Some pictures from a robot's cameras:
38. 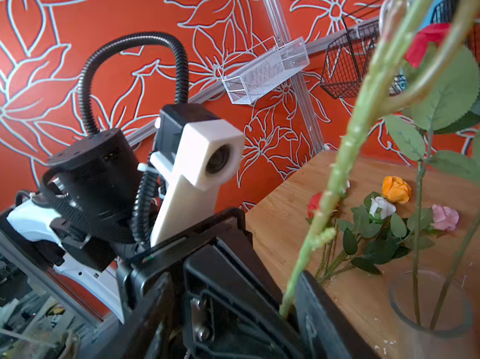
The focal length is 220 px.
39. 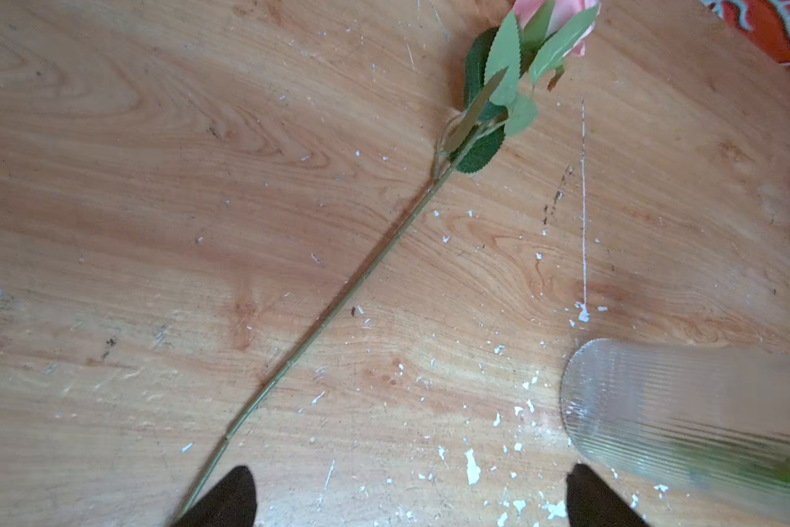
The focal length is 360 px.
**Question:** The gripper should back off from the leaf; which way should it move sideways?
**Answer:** left

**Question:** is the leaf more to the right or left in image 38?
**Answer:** right

